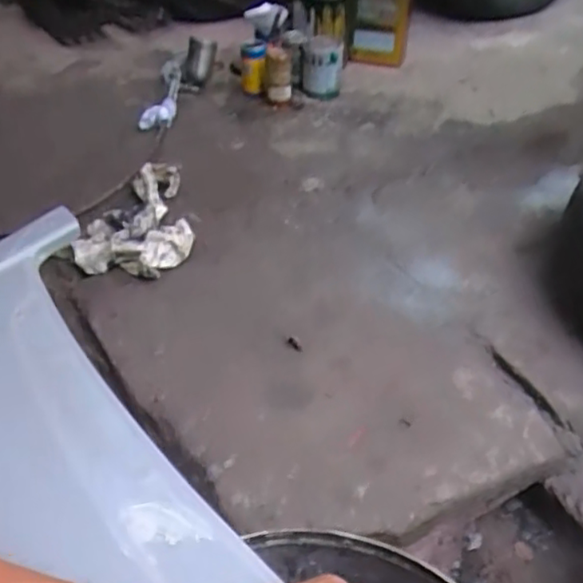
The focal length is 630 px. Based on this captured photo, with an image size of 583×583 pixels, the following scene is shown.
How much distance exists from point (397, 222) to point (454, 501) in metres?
0.562

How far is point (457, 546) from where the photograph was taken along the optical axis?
33.80 inches

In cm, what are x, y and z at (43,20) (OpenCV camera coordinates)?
(-85.1, -93.0, 215.3)

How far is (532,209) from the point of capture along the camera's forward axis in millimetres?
1274

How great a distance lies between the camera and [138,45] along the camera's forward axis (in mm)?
2122

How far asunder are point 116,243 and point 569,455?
83.6cm

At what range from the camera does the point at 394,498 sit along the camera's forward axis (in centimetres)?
81.3

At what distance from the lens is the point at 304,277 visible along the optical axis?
113.1 centimetres

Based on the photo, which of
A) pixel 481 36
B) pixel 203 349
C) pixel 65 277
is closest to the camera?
pixel 203 349

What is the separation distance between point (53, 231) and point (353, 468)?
0.483 meters

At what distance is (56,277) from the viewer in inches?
45.54

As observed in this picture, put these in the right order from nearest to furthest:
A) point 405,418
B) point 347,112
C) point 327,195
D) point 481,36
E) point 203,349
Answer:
point 405,418
point 203,349
point 327,195
point 347,112
point 481,36

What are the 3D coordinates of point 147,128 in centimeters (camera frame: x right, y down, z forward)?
(-36.1, -40.9, 157.5)

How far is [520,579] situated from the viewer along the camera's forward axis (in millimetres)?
882

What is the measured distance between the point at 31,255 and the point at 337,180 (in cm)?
79.1

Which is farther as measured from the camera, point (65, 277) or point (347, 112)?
point (347, 112)

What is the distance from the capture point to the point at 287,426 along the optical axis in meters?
0.880

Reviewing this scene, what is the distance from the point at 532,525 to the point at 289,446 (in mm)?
379

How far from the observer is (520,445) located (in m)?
0.880

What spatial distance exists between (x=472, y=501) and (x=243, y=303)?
1.565 feet

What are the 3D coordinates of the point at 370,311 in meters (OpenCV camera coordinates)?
(0.132, 0.034, 1.053)

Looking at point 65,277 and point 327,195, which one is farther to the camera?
point 327,195

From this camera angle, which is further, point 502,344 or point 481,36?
point 481,36
